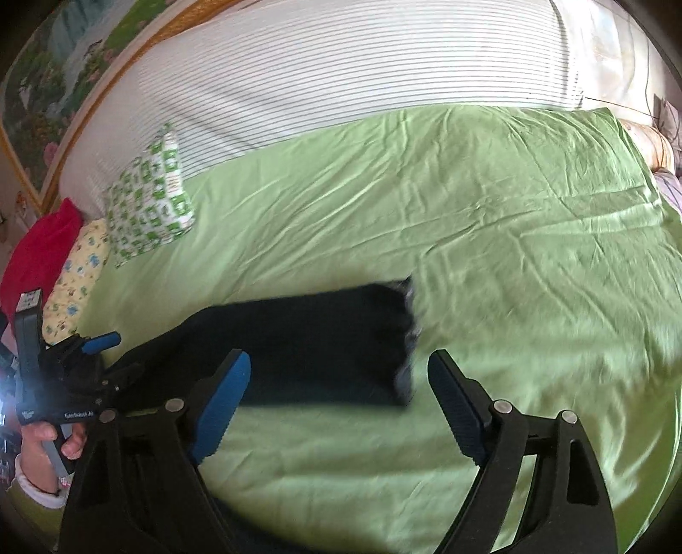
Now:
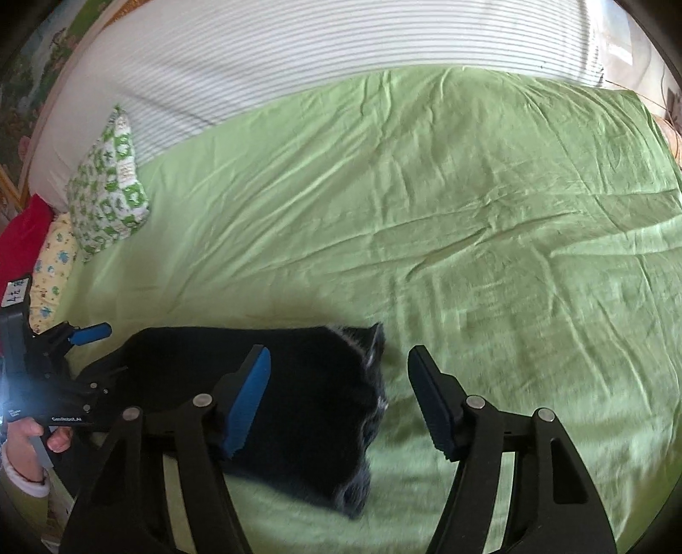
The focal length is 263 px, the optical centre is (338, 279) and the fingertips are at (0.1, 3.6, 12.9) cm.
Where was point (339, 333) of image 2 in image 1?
[385, 284]
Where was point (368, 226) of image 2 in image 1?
[398, 225]
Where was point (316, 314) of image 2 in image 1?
[366, 279]
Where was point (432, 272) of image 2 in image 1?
[442, 250]
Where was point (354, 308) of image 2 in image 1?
[392, 275]
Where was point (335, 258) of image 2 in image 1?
[375, 246]
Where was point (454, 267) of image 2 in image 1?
[456, 246]
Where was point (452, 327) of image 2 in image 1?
[457, 281]
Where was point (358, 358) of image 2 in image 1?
[401, 294]
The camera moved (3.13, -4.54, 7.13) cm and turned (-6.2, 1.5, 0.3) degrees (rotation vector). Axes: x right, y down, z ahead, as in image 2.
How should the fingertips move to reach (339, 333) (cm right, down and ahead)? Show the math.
Same point in image 1: (385, 284)
Lens distortion: small
Corrected for the turn = (385, 284) rotated by (6.2, -1.5, -0.3) degrees = (378, 255)
Shift in y = 255 - 333 = -78 px
Pixels from centre = 255 - 279 = -24 px
Depth = (focal length · move down - pixels from centre · move ahead) / shift = (263 · (-4.54) - (-24) · 7.13) / (-78) = (-1194.02 - (-171.12)) / (-78) = -1022.9 / (-78) = 13.1 cm
Right of the camera = (x - centre x) · depth / focal length = (339 - 338) · 13.1 / 263 = 0.0 cm
Down from the camera = (y - centre y) · depth / focal length = (333 - 279) · 13.1 / 263 = 2.7 cm
From the fingertips = (right, down, depth) - fingertips = (0.0, 2.7, 13.1) - (0.1, 3.6, 12.9) = (-0.1, -0.9, 0.2) cm
Between the fingers? yes
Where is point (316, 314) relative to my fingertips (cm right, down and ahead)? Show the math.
Same point in image 1: (366, 279)
Lens distortion: small
Corrected for the turn = (366, 279) rotated by (6.2, -1.5, -0.3) degrees = (359, 250)
Shift in y = 250 - 314 = -64 px
Pixels from centre = 250 - 279 = -29 px
Depth = (focal length · move down - pixels from centre · move ahead) / shift = (263 · (-4.54) - (-29) · 7.13) / (-64) = (-1194.02 - (-206.77)) / (-64) = -987.25 / (-64) = 15.4 cm
Right of the camera = (x - centre x) · depth / focal length = (316 - 338) · 15.4 / 263 = -1.3 cm
Down from the camera = (y - centre y) · depth / focal length = (314 - 279) · 15.4 / 263 = 2.0 cm
From the fingertips = (right, down, depth) - fingertips = (-1.3, 2.0, 15.4) - (0.1, 3.6, 12.9) = (-1.4, -1.6, 2.5) cm
Between the fingers? no
